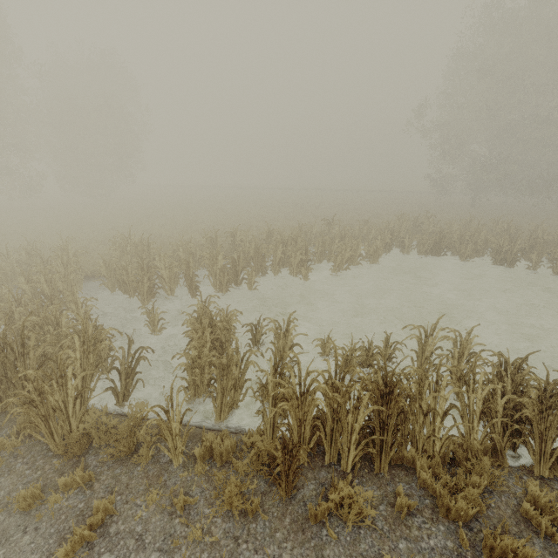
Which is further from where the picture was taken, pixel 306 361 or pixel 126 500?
pixel 306 361

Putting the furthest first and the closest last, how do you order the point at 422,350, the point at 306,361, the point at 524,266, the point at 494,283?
the point at 524,266 > the point at 494,283 > the point at 306,361 > the point at 422,350

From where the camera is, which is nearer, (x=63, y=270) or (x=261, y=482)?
(x=261, y=482)

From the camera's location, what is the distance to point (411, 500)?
4.10 m

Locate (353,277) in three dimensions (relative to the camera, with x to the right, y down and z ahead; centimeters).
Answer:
(375, -7, 1402)

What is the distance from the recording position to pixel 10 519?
3.87 meters

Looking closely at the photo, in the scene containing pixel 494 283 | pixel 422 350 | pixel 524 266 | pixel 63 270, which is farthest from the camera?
pixel 524 266

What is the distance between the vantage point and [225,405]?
571 centimetres

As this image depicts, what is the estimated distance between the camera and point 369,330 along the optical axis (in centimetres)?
980

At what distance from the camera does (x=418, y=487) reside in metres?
4.25

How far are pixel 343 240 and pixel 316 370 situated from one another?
12.1 meters

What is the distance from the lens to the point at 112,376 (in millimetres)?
7211

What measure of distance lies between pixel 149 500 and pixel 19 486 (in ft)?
6.86

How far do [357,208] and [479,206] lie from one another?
41.3 feet

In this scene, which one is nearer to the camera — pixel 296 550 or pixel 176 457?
pixel 296 550

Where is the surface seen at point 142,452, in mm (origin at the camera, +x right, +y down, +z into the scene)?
(-2189, 2777, 4477)

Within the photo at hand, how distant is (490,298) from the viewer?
12164mm

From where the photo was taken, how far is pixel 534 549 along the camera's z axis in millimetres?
3588

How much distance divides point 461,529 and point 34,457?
21.3ft

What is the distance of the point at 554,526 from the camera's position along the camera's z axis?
12.5ft

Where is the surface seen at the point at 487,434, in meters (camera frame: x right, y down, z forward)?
(3.60, 2.68, 4.80)
